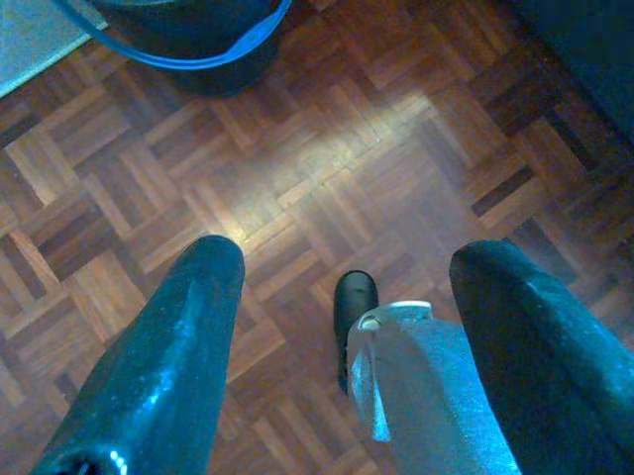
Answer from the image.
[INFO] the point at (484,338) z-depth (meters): 0.09
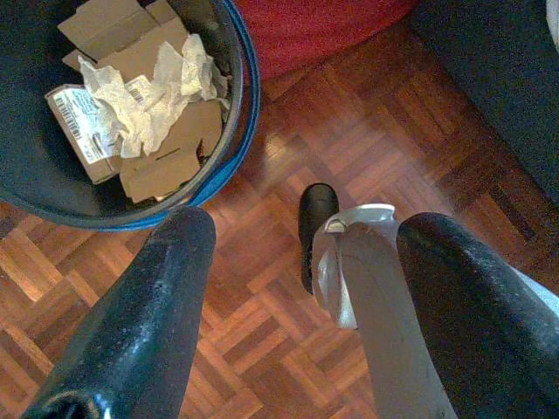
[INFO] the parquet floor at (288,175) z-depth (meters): 0.63
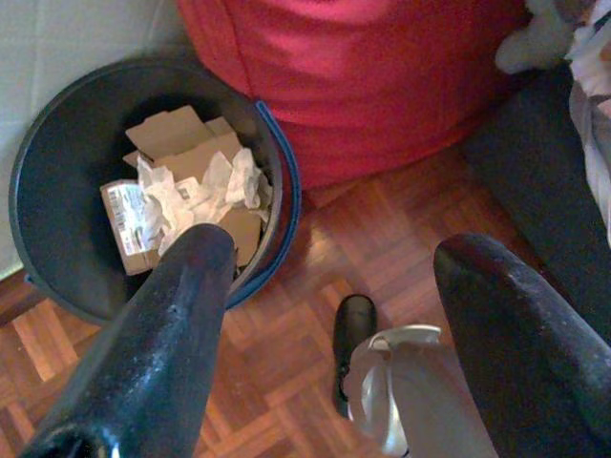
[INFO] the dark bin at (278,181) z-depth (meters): 0.41
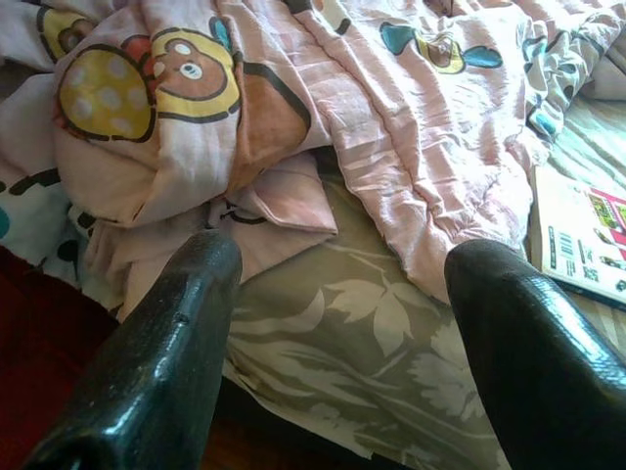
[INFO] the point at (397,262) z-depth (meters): 0.31
